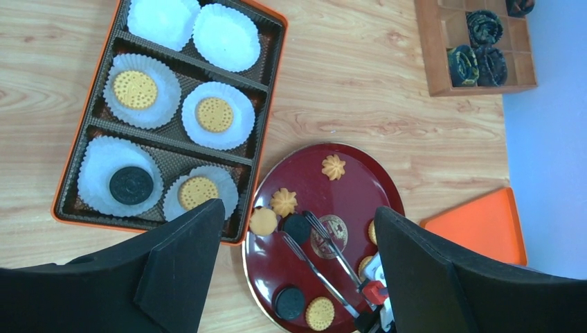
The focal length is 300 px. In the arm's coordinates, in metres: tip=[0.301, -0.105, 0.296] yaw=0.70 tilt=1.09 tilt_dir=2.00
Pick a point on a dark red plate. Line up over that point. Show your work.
Dark red plate: pixel (347, 198)
Where the gripper would land: (203, 209)
Gap right in the image: about 0.235 m
Gap up in the image: about 0.026 m
Image right, in the arm's axes = (cos(yaw), sin(yaw)) = (cos(0.70), sin(0.70)) = (0.765, 0.644)
Image up, in the arm's axes = (-sin(yaw), cos(yaw)) = (-0.644, 0.765)
Move = gap right * image right + gap up * image up = 0.235 * (0.765, 0.644) + 0.026 * (-0.644, 0.765) = (0.163, 0.171) m
Goal = tip + move = (0.301, -0.105) + (0.163, 0.171) = (0.464, 0.066) m
Distance to move = sqrt(0.163^2 + 0.171^2) = 0.236 m
Already lined up (within 0.02 m)? 0.236 >= 0.02, so no
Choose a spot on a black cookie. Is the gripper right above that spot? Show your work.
Black cookie: pixel (131, 180)
Where the gripper would land: (203, 209)
Gap right in the image: about -0.087 m
Gap up in the image: about 0.032 m
Image right, in the arm's axes = (cos(yaw), sin(yaw)) = (cos(0.70), sin(0.70)) = (0.765, 0.644)
Image up, in the arm's axes = (-sin(yaw), cos(yaw)) = (-0.644, 0.765)
Move = gap right * image right + gap up * image up = -0.087 * (0.765, 0.644) + 0.032 * (-0.644, 0.765) = (-0.087, -0.032) m
Goal = tip + move = (0.301, -0.105) + (-0.087, -0.032) = (0.214, -0.137) m
Distance to move = sqrt((-0.087)^2 + (-0.032)^2) = 0.093 m
Lined up (within 0.02 m)? 0.093 >= 0.02, so no
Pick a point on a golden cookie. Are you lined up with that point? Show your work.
Golden cookie: pixel (135, 87)
Where the gripper would land: (203, 209)
Gap right in the image: about -0.094 m
Gap up in the image: about 0.145 m
Image right, in the arm's axes = (cos(yaw), sin(yaw)) = (cos(0.70), sin(0.70)) = (0.765, 0.644)
Image up, in the arm's axes = (-sin(yaw), cos(yaw)) = (-0.644, 0.765)
Move = gap right * image right + gap up * image up = -0.094 * (0.765, 0.644) + 0.145 * (-0.644, 0.765) = (-0.165, 0.050) m
Goal = tip + move = (0.301, -0.105) + (-0.165, 0.050) = (0.136, -0.055) m
Distance to move = sqrt((-0.165)^2 + 0.050^2) = 0.172 m
Lined up (within 0.02 m)? 0.172 >= 0.02, so no
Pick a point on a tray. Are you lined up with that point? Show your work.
Tray: pixel (178, 154)
Where the gripper would land: (203, 209)
Gap right in the image: about -0.038 m
Gap up in the image: about 0.070 m
Image right, in the arm's axes = (cos(yaw), sin(yaw)) = (cos(0.70), sin(0.70)) = (0.765, 0.644)
Image up, in the arm's axes = (-sin(yaw), cos(yaw)) = (-0.644, 0.765)
Move = gap right * image right + gap up * image up = -0.038 * (0.765, 0.644) + 0.070 * (-0.644, 0.765) = (-0.074, 0.029) m
Goal = tip + move = (0.301, -0.105) + (-0.074, 0.029) = (0.227, -0.076) m
Distance to move = sqrt((-0.074)^2 + 0.029^2) = 0.079 m
Lined up (within 0.02 m)? 0.079 >= 0.02, so no
